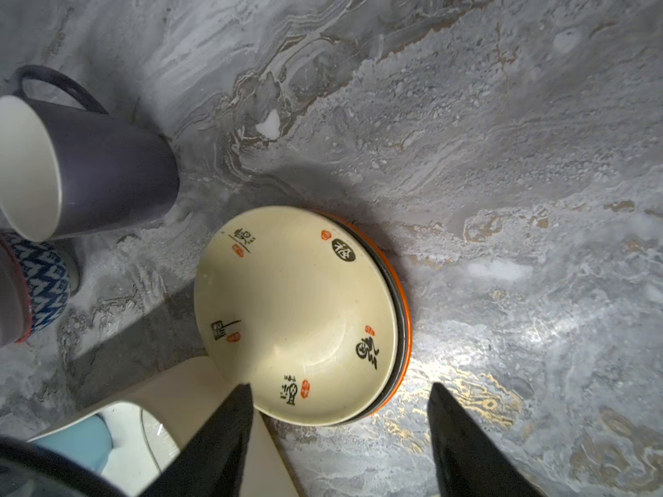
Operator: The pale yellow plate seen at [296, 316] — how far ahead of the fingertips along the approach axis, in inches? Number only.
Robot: 4.1
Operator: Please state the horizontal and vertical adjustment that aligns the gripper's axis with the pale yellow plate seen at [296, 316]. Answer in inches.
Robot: 1.2 to the left, 2.2 down
